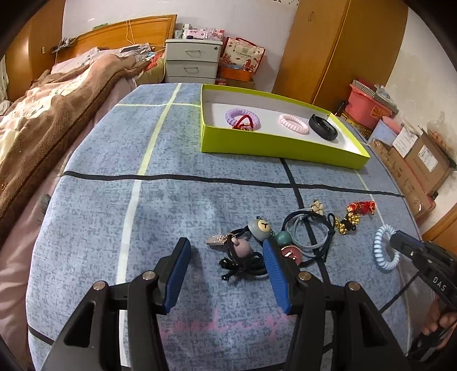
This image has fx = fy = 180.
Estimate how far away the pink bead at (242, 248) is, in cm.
12.3
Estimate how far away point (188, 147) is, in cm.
18.7
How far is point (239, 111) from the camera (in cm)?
24.8
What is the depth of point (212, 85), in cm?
24.9
